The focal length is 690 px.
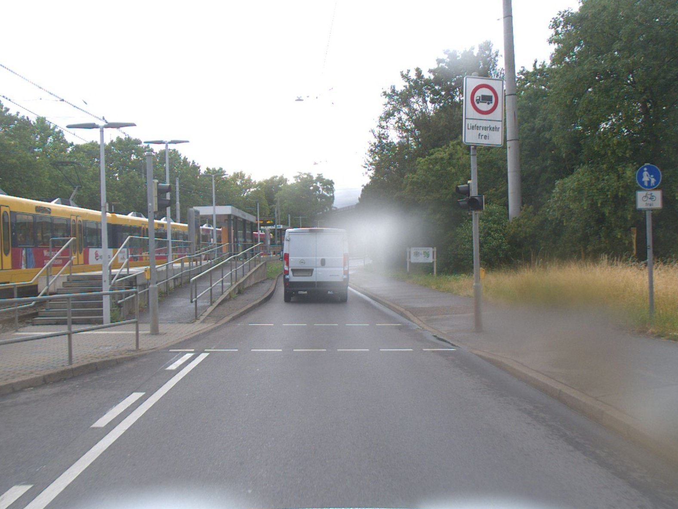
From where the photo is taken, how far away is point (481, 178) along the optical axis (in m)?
34.9

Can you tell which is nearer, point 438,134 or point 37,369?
point 37,369

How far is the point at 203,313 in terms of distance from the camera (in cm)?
1593

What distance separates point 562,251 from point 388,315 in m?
12.6

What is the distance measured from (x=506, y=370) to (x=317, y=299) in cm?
1326

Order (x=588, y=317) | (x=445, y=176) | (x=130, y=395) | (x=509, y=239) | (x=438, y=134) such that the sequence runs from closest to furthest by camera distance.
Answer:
(x=130, y=395)
(x=588, y=317)
(x=509, y=239)
(x=445, y=176)
(x=438, y=134)

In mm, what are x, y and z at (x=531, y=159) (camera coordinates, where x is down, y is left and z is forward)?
(-3898, -8298, 30083)

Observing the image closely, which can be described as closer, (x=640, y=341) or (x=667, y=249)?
(x=640, y=341)

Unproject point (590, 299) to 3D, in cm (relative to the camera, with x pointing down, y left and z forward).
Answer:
(87, -506, 1405)

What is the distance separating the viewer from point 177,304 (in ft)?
57.7

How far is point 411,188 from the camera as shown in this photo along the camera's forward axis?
34329 mm

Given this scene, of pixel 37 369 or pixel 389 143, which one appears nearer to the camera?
pixel 37 369

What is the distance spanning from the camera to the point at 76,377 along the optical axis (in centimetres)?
827

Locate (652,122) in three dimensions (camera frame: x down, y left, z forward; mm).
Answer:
(-4405, -11038, 24573)

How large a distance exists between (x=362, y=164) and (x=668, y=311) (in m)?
31.5

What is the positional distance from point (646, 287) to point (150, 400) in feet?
32.7

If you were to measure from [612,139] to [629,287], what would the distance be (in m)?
12.1

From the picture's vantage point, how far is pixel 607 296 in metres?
13.4

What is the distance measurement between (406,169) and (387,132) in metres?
3.22

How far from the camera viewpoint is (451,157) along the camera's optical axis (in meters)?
32.5

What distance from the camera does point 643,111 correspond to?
958 inches

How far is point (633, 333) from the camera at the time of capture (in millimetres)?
11551

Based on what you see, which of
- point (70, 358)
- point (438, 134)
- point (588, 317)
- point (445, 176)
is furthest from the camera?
point (438, 134)
